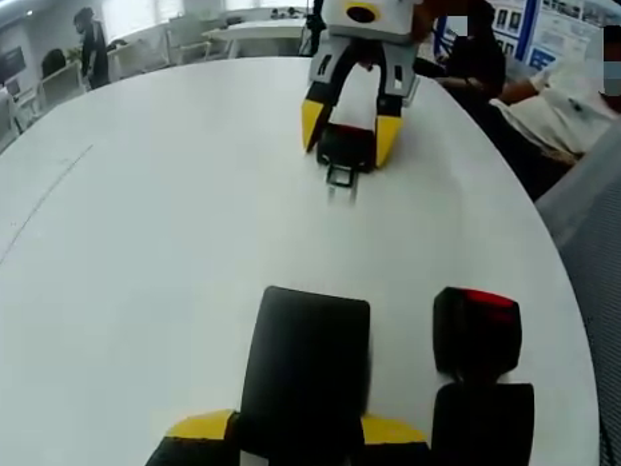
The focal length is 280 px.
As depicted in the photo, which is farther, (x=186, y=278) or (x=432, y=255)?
(x=432, y=255)

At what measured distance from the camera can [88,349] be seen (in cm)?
12.3

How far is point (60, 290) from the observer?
0.488 feet

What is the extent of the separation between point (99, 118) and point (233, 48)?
5.284 feet

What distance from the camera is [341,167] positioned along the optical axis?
24.4 cm

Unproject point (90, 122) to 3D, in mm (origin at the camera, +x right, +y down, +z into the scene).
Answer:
(-403, -235, 387)

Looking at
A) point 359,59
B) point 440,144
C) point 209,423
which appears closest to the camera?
point 209,423

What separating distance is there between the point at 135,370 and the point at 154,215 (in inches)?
4.96

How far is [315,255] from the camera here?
18.1 centimetres

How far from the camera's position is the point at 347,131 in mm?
250

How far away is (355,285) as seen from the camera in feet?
0.550

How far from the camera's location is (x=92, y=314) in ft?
0.458

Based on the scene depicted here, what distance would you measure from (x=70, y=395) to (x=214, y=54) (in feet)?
8.547

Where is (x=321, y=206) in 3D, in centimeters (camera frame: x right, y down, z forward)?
(0.8, -2.0, 21.5)

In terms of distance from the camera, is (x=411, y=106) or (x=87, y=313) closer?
(x=87, y=313)

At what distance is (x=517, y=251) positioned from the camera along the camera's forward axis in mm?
201

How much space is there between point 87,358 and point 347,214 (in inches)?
8.08

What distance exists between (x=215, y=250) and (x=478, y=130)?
0.435 m

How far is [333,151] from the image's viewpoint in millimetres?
239

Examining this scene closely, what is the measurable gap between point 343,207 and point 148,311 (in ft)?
0.510

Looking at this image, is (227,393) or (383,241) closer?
(227,393)

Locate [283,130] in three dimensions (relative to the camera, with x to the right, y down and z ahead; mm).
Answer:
(-28, -117, 303)

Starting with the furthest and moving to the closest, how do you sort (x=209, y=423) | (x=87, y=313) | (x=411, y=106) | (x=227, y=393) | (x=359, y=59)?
(x=411, y=106), (x=359, y=59), (x=87, y=313), (x=227, y=393), (x=209, y=423)
